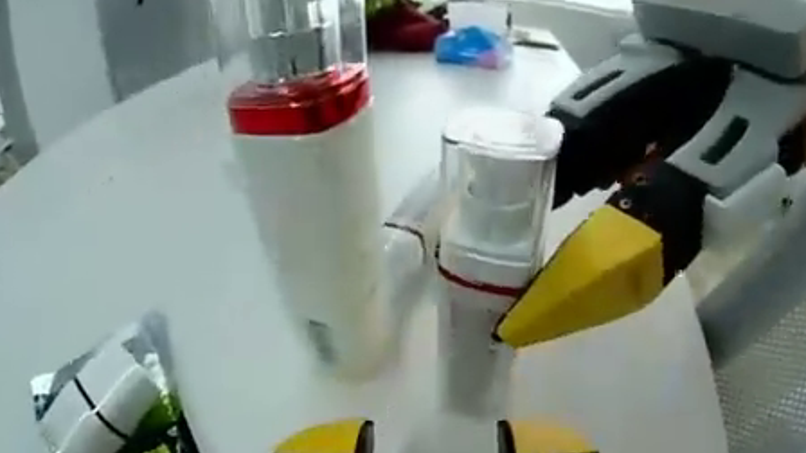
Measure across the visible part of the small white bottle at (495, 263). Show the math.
Actual span: about 2.7 cm
Opposite edges: (439, 254), (538, 270)
Span in the image = sqrt((538 - 439)^2 + (270 - 254)^2) = 100 px
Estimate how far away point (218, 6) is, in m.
0.073
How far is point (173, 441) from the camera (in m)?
0.134
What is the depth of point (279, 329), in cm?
19.2
